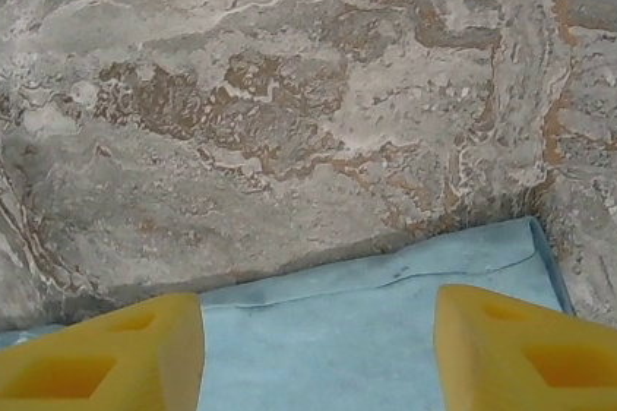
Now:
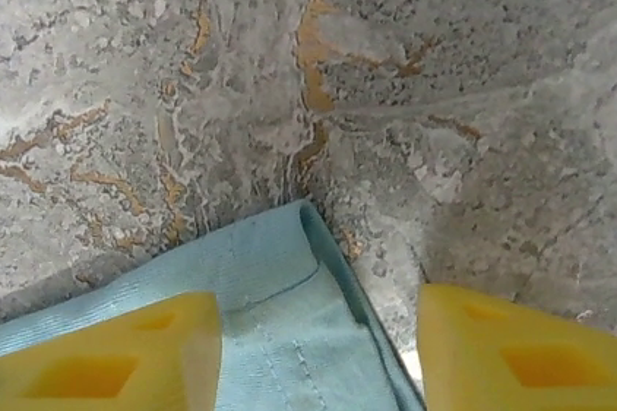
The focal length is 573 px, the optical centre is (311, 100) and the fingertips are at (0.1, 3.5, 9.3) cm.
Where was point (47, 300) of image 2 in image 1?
[351, 256]
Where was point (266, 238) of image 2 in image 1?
[506, 235]
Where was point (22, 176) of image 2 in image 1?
[357, 177]
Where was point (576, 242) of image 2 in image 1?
out of view
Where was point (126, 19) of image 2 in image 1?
[443, 96]
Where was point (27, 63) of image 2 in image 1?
[377, 112]
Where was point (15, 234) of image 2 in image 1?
[342, 212]
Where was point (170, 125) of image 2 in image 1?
[457, 159]
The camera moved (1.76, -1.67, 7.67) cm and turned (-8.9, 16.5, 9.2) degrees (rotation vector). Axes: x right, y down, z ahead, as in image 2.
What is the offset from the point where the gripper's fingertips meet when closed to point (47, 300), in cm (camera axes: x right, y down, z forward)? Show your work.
Same point in image 1: (351, 256)
Lens distortion: small
With the camera's turn undone = (351, 256) rotated by (8.9, -16.5, -9.2) degrees = (203, 170)
Parallax in x = 203 - 47 = 156 px
Pixels from centre = 203 - 311 = -108 px
Depth = (focal length × move right - pixels from centre × move ahead) / parallax = (573 × 1.76 - (-108) × 7.67) / 156 = (1008.48 - (-828.36)) / 156 = 1836.84 / 156 = 11.8 cm
Right of the camera = (x - centre x) × depth / focal length = (47 - 311) × 11.8 / 573 = -5.4 cm
Down from the camera = (y - centre y) × depth / focal length = (300 - 100) × 11.8 / 573 = 4.1 cm
From the fingertips = (right, down, depth) - fingertips = (-5.4, 4.1, 11.8) - (0.1, 3.5, 9.3) = (-5.5, 0.6, 2.5) cm
Between the fingers? no
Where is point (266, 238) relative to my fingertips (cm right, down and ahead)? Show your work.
Same point in image 1: (506, 235)
Lens distortion: small
With the camera's turn undone = (506, 235) rotated by (8.9, -16.5, -9.2) degrees = (343, 121)
Parallax in y = 121 - 238 = -117 px
Pixels from centre = 121 - 100 = 21 px
Depth = (focal length × move down - pixels from centre × move ahead) / parallax = (573 × (-1.67) - 21 × 7.67) / (-117) = (-956.91 - 161.07) / (-117) = -1117.98 / (-117) = 9.6 cm
Right of the camera = (x - centre x) × depth / focal length = (266 - 311) × 9.6 / 573 = -0.8 cm
Down from the camera = (y - centre y) × depth / focal length = (238 - 100) × 9.6 / 573 = 2.3 cm
From the fingertips = (right, down, depth) - fingertips = (-0.8, 2.3, 9.6) - (0.1, 3.5, 9.3) = (-0.9, -1.2, 0.3) cm
Between the fingers? maybe
